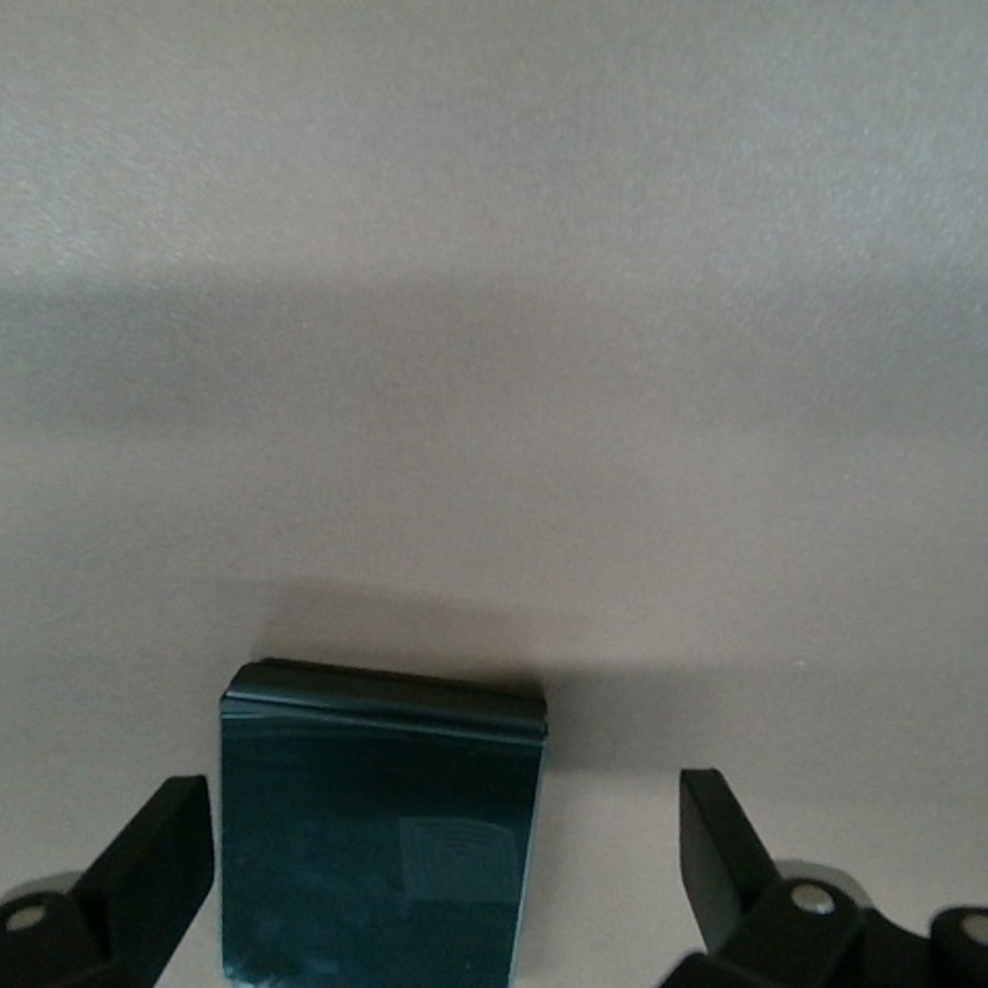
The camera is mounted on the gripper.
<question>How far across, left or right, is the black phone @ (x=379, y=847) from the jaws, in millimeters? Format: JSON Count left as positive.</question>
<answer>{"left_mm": 16}</answer>
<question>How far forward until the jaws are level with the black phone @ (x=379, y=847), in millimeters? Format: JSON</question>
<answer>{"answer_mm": 11}</answer>
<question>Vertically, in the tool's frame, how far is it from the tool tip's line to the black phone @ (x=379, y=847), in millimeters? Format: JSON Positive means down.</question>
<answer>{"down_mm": 20}</answer>
